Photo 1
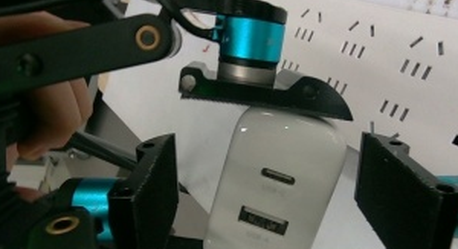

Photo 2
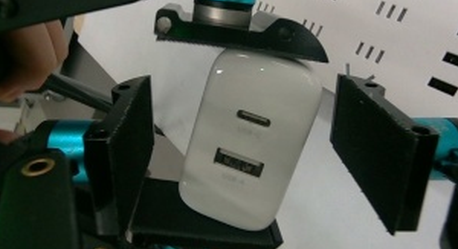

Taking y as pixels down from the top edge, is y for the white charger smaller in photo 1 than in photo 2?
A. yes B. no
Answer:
B.
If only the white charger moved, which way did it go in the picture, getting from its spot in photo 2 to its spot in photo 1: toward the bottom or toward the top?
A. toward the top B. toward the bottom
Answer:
B.
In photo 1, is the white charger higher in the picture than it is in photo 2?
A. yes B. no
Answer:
B.
